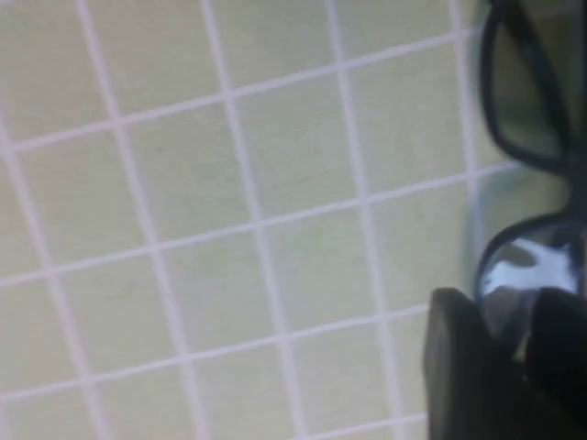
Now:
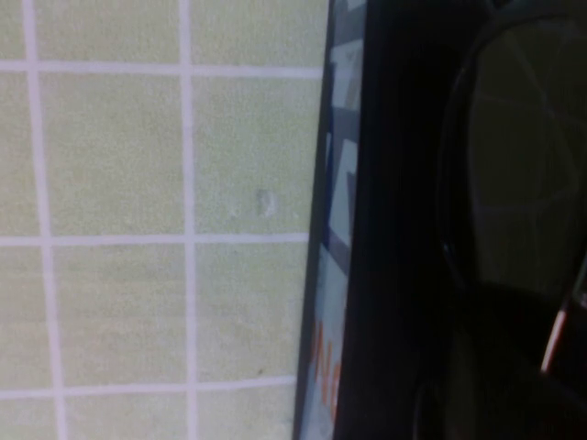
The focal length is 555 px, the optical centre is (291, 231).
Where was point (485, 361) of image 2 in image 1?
on the gripper
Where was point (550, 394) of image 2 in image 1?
on the gripper
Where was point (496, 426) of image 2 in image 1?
on the gripper
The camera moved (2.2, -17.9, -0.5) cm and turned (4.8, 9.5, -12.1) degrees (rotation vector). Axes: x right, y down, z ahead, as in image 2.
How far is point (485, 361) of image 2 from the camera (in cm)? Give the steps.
In image 1: it moves with the camera, so can't triangulate
Depth by eye ≈ 8.6 cm
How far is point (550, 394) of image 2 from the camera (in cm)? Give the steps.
In image 1: it moves with the camera, so can't triangulate
Depth by eye ≈ 7.8 cm
